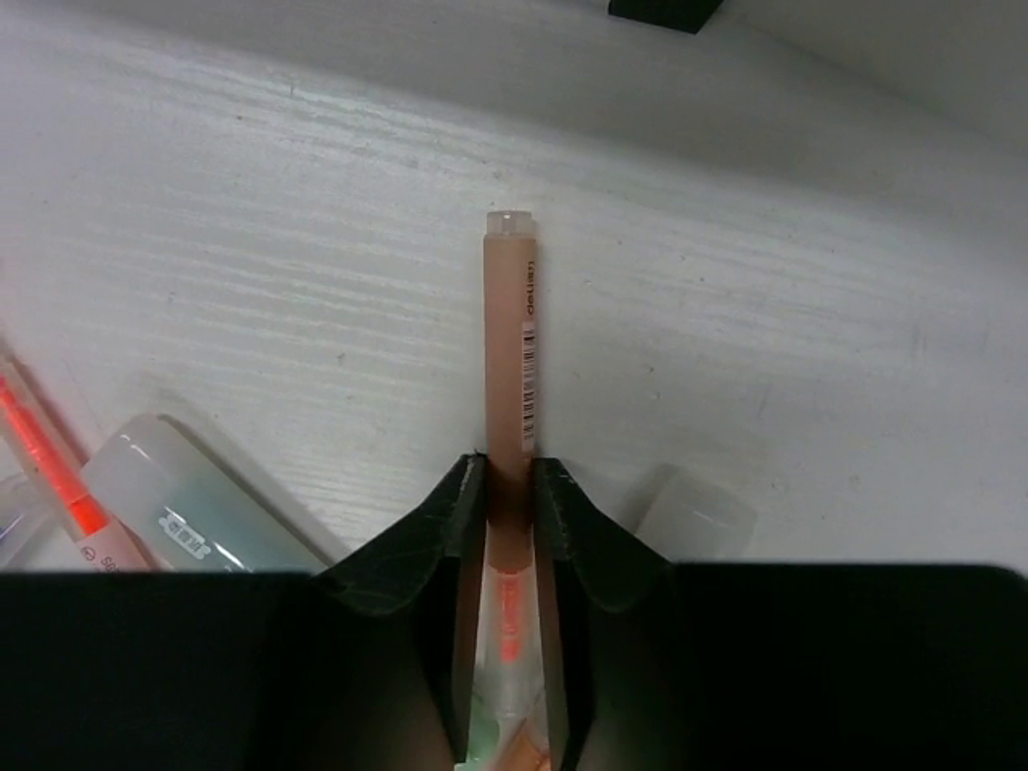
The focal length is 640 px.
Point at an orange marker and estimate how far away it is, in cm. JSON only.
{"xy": [48, 461], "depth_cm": 14.6}
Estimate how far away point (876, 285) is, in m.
0.142
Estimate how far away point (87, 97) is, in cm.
13.4
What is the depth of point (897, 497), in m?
0.152
